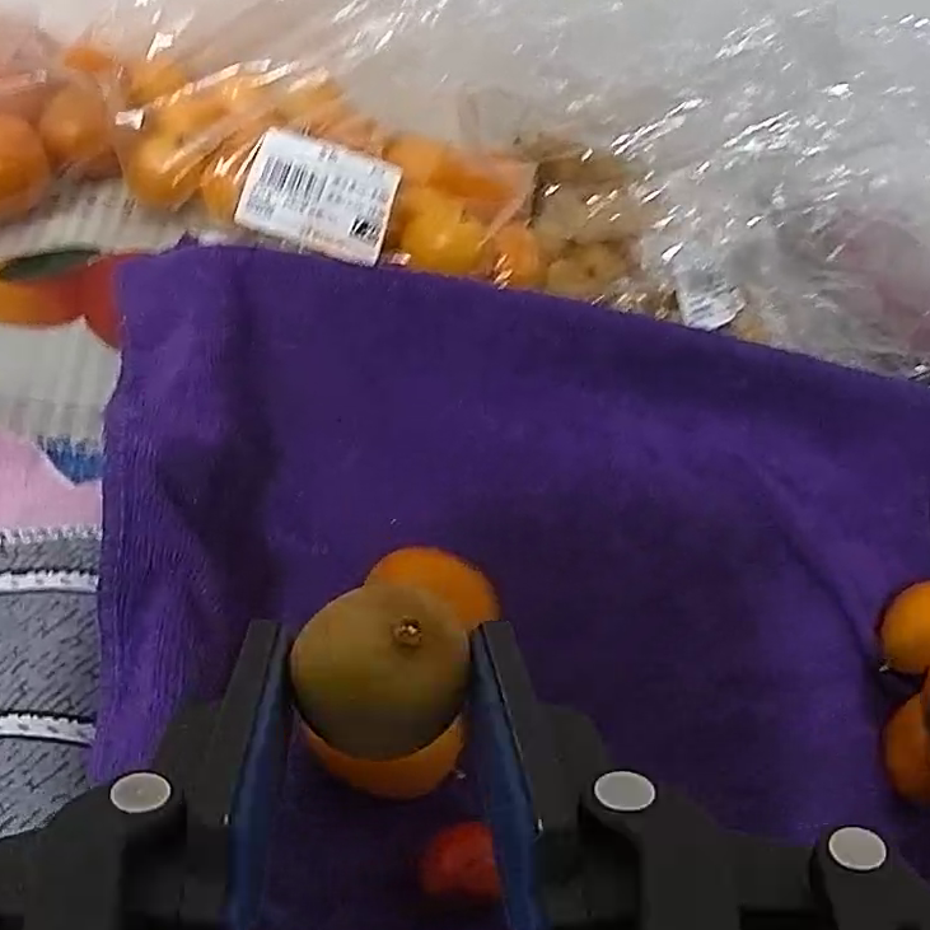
If a radar at the camera scanned the scene, which of the kiwi-like brown-green fruit @ (379,667) or the orange @ (924,621) would give the shorter echo delay?
the kiwi-like brown-green fruit
If the kiwi-like brown-green fruit @ (379,667) were spun around to face directly away from the orange @ (924,621), which side of the picture would it be facing, right or left?
left
If the kiwi-like brown-green fruit @ (379,667) and the orange @ (924,621) traded places, would the kiwi-like brown-green fruit @ (379,667) then be on the right or left of the orange @ (924,621) in the photo?
right
If the camera faces along -z, as in OpenGL, which would have the larger z coordinate, the kiwi-like brown-green fruit @ (379,667) or the orange @ (924,621)?
the kiwi-like brown-green fruit
